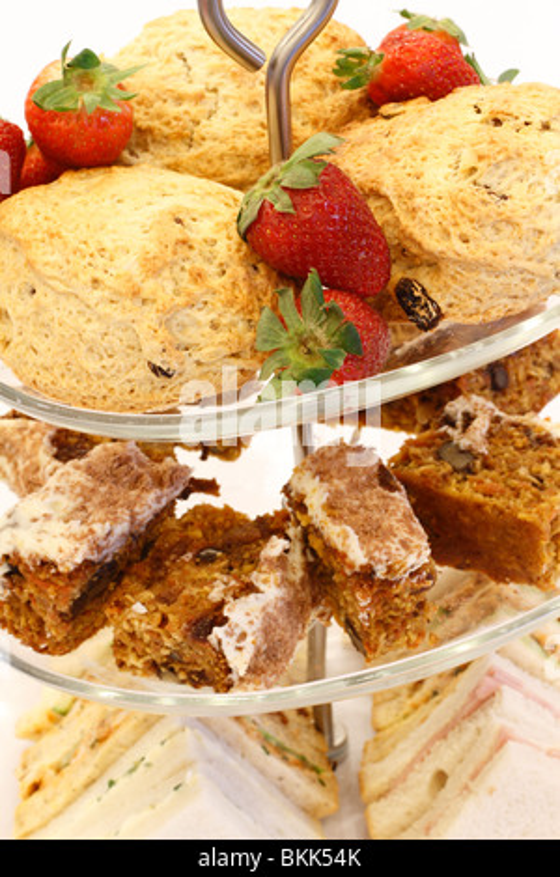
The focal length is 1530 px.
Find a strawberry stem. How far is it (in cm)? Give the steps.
Position in the image: (305, 338)
Opposite edges: (273, 394), (322, 284)
Apparent size = √((322 - 273)² + (394 - 284)²) = 120 px
Real size ≈ 2.7 cm
Depth = focal length · real size / apparent size = 1530 · 2.7 / 120 = 34.4 cm
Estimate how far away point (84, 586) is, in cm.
40.6
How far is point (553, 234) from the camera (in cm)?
35.7
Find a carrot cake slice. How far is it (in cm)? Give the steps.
Position in the image: (364, 547)
Opposite edges: (325, 446), (404, 648)
Apparent size = √((404 - 325)² + (648 - 446)²) = 217 px
Real size ≈ 5.7 cm
Depth = focal length · real size / apparent size = 1530 · 5.7 / 217 = 40.2 cm
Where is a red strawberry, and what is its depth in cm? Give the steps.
Position in the image: (316, 222)
Opposite edges: (266, 174), (381, 288)
Apparent size = √((381 - 266)² + (288 - 174)²) = 162 px
Real size ≈ 3.8 cm
Depth = focal length · real size / apparent size = 1530 · 3.8 / 162 = 35.9 cm
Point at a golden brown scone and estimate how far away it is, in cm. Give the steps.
Position in the image: (228, 96)
Opposite edges: (135, 107), (363, 94)
Apparent size = √((363 - 135)² + (107 - 94)²) = 228 px
Real size ≈ 5.9 cm
Depth = focal length · real size / apparent size = 1530 · 5.9 / 228 = 39.6 cm
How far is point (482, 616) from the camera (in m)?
0.41
